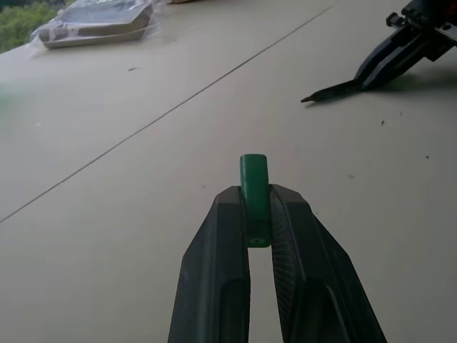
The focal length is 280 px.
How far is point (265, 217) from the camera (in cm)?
9.0
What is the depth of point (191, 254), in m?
0.07
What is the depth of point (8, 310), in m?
0.18
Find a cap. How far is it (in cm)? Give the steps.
Position in the image: (254, 187)
Edges: (253, 153), (258, 247)
Size in the image = √((258 - 253)² + (247 - 153)²) = 94 px
Actual size ≈ 3.3 cm
Depth = focal length × actual size / size in the image = 280 × 3.3 / 94 = 9.8 cm
